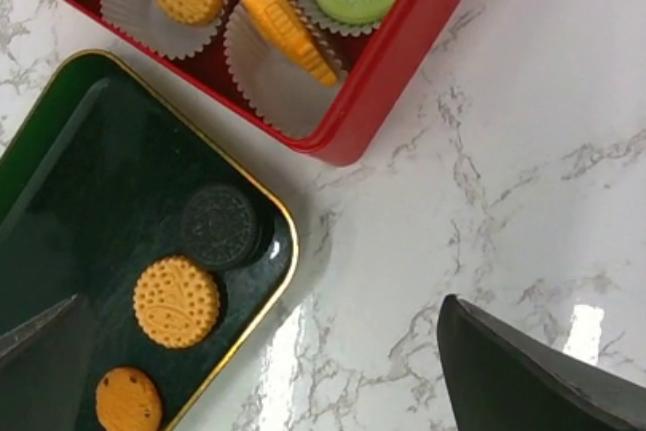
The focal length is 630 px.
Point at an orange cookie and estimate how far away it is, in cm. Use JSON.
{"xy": [174, 291], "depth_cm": 32.7}
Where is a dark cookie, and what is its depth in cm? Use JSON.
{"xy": [225, 235], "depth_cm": 31.4}
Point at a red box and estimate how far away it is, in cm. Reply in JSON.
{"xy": [385, 58], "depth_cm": 25.3}
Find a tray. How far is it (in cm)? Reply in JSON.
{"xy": [75, 211], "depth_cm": 36.7}
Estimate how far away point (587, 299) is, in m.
0.27
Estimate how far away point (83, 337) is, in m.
0.14
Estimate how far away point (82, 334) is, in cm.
14.3
